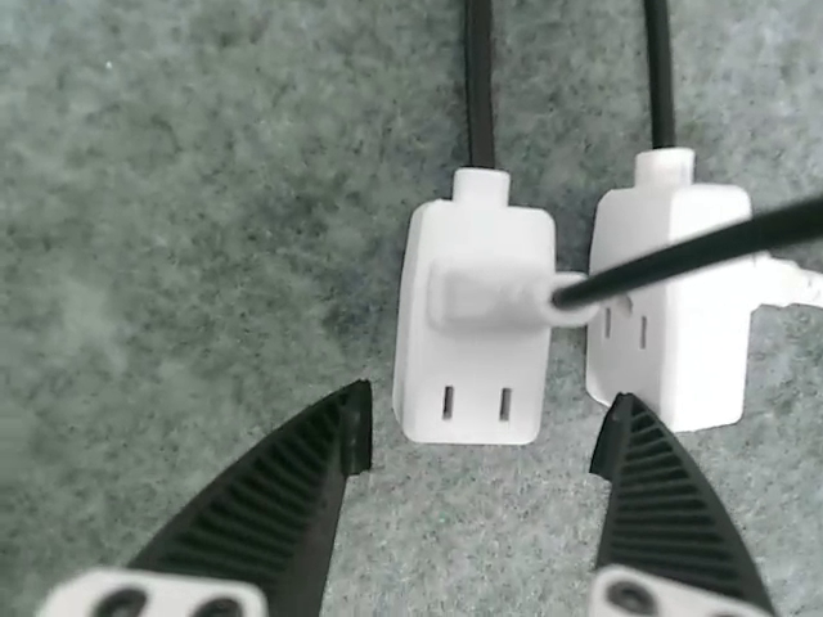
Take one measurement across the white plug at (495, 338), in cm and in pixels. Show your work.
Physical size ≈ 5.8 cm
Endpoints: (487, 443), (508, 175)
Size in the image = √((508 − 487)² + (443 − 175)²) = 269 px
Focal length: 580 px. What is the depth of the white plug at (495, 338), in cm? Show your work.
Distance = focal length × physical size / size in the image = 580 × 5.8 / 269 = 12.5 cm
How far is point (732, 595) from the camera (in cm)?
7.6
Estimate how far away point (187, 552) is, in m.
0.081
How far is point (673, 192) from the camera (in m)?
0.118
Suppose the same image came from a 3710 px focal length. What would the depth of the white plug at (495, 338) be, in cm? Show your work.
Distance = focal length × physical size / size in the image = 3710 × 5.8 / 269 = 80.0 cm
